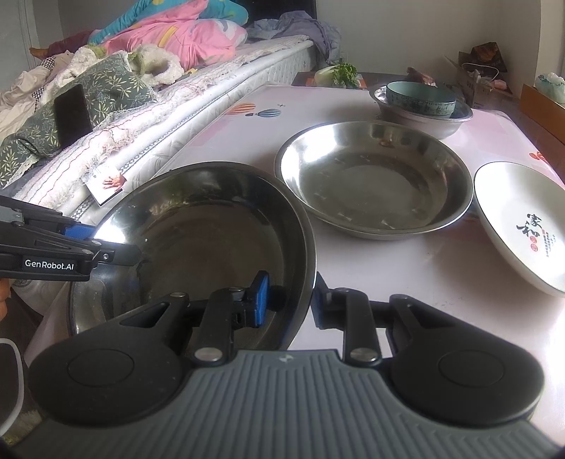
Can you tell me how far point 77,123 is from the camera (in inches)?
15.25

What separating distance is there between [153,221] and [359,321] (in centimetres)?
18.2

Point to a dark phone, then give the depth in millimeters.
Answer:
[72,115], 384 millimeters

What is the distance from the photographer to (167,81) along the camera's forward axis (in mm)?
571

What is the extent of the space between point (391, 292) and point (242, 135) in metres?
0.310

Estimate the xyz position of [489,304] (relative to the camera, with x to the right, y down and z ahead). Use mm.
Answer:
(158, 69, 153)

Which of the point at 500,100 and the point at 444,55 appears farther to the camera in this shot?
the point at 444,55

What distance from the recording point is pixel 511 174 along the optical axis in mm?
228

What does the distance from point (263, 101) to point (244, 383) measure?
53.1cm

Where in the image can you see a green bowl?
(420, 97)

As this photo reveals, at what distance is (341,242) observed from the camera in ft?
0.717

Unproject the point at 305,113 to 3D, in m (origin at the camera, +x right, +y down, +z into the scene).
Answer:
(0.033, -0.177, 0.432)

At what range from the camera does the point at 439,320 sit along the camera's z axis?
68 millimetres

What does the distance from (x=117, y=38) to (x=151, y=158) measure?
24.40 inches

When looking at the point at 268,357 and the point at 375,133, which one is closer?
the point at 268,357

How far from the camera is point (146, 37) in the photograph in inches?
24.24

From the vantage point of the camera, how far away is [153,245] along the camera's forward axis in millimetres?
191

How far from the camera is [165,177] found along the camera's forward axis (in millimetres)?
193

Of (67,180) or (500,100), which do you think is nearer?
(67,180)
